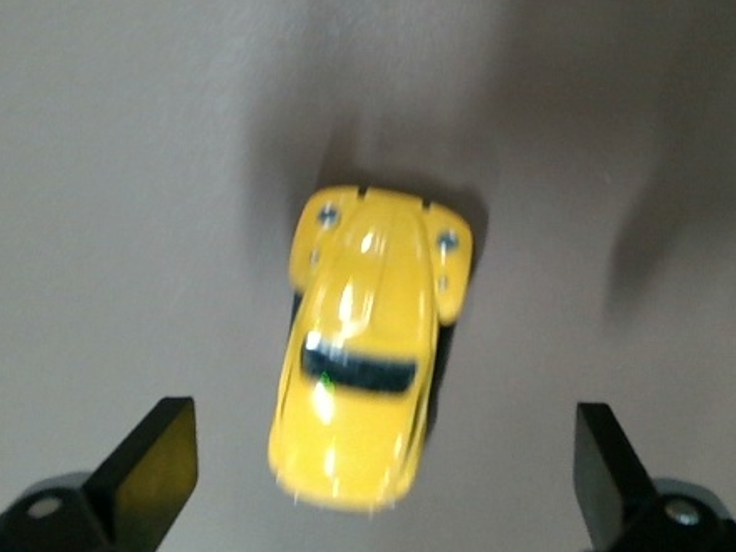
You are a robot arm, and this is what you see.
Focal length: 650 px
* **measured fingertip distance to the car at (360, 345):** 0.8 in
